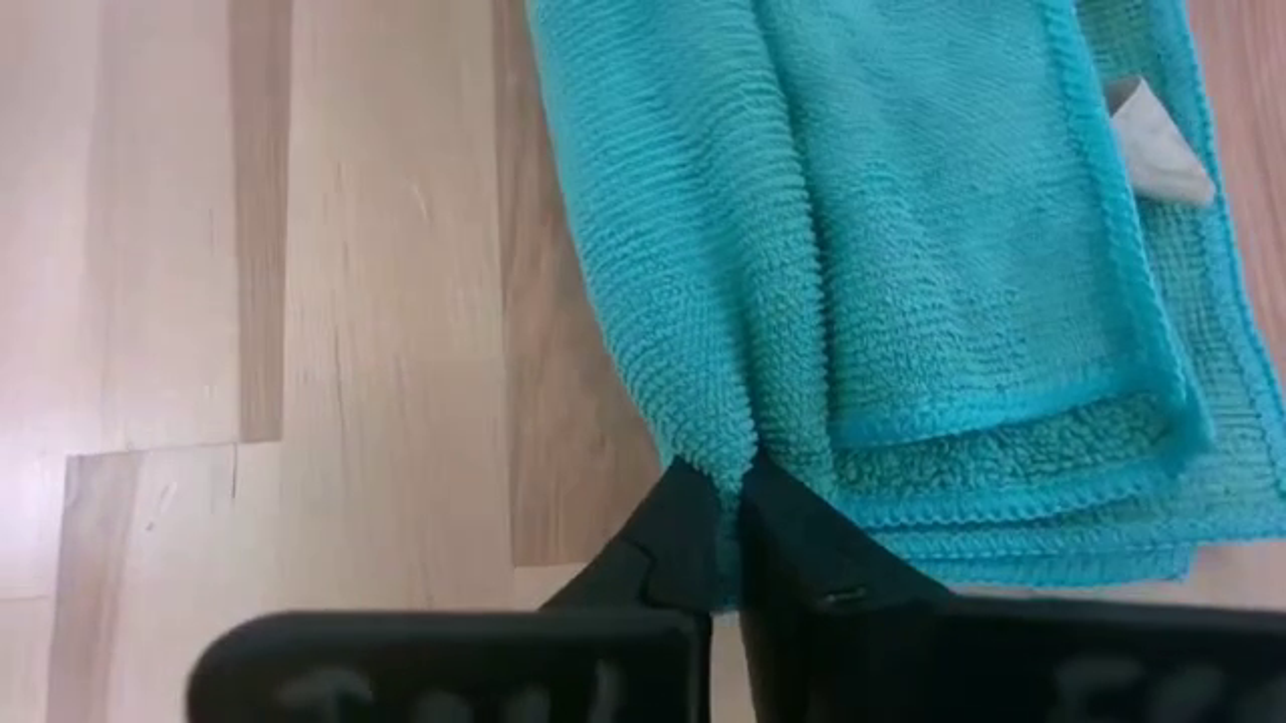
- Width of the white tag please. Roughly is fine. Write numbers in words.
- One centimetre
